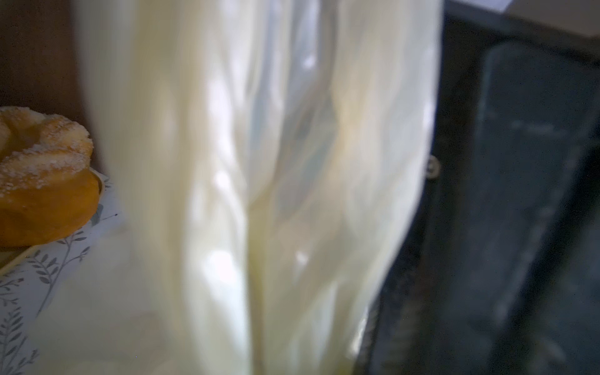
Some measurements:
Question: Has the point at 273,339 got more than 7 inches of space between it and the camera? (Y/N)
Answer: N

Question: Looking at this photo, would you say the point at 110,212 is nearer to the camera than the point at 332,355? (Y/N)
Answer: N

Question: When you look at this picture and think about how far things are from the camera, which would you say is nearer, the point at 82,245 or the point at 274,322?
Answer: The point at 274,322 is nearer.

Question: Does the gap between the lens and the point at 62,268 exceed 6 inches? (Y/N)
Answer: Y

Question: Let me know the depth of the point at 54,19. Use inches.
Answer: Looks like 7.9 inches.

